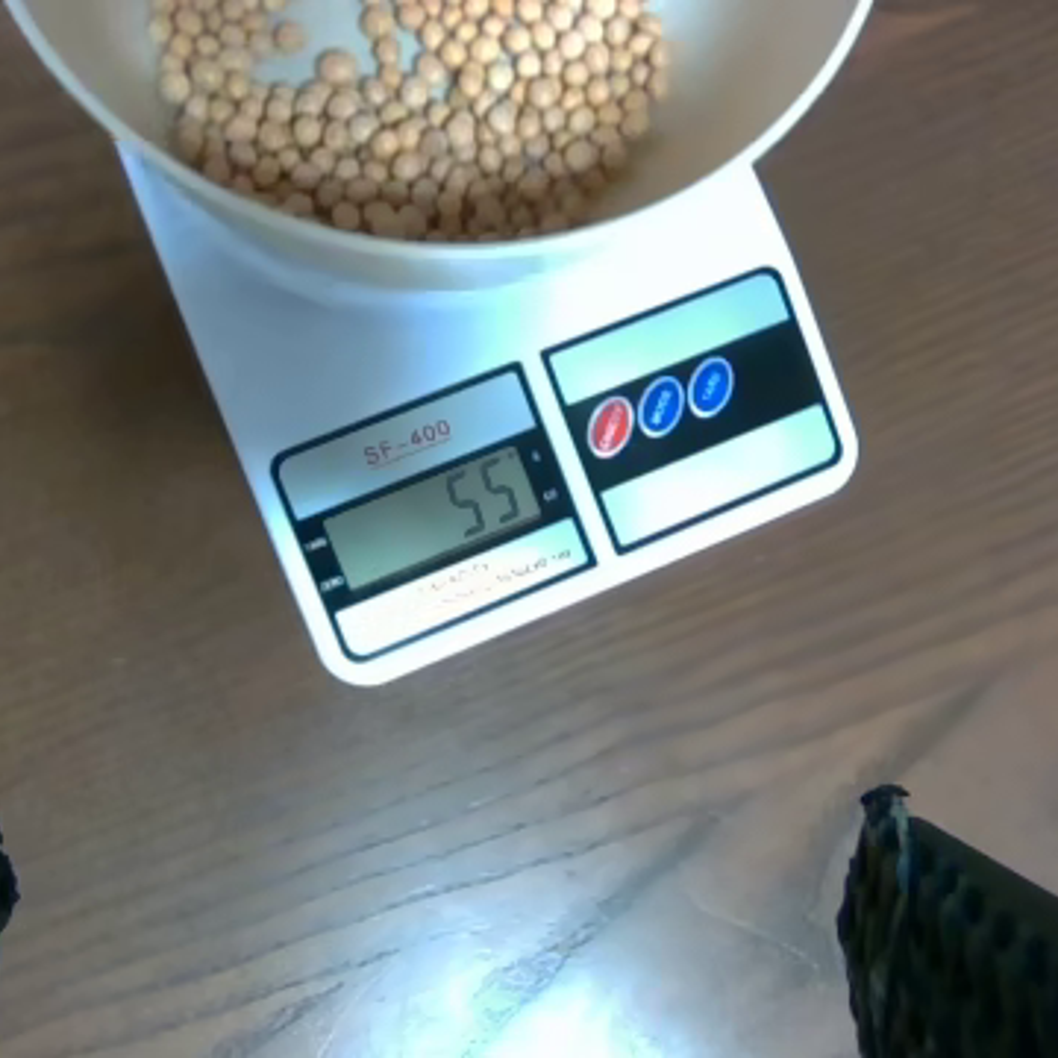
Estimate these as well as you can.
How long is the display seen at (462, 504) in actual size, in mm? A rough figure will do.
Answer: 52 millimetres
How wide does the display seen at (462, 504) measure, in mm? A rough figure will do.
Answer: 19 millimetres
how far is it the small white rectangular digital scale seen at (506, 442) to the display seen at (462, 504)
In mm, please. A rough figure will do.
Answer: 19 millimetres
